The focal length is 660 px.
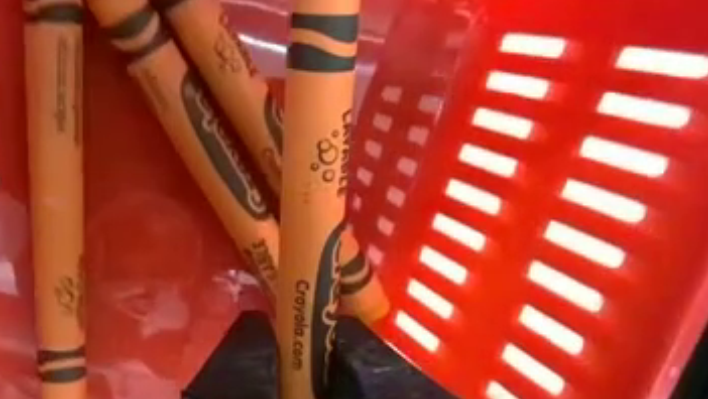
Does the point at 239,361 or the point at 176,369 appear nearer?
the point at 239,361

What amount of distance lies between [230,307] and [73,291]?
0.03 m

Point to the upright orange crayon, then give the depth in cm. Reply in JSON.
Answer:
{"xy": [309, 188], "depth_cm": 8.5}

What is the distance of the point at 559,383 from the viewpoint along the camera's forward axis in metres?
0.11

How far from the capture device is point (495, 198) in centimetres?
12.3

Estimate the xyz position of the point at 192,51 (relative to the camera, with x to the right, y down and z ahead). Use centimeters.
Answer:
(-2.6, -2.4, 10.4)

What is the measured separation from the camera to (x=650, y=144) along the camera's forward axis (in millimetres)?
103

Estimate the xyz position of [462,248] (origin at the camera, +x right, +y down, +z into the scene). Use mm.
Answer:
(20, 9, 126)

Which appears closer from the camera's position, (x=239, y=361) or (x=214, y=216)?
(x=239, y=361)

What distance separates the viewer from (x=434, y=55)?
0.13 metres

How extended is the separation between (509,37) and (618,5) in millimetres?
23

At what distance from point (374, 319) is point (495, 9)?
63 mm

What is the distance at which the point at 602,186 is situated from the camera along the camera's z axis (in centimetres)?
10.8

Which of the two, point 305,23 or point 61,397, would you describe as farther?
point 61,397

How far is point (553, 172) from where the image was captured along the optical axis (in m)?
0.12

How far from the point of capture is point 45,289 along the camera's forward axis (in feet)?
0.34

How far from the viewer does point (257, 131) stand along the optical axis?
109 millimetres
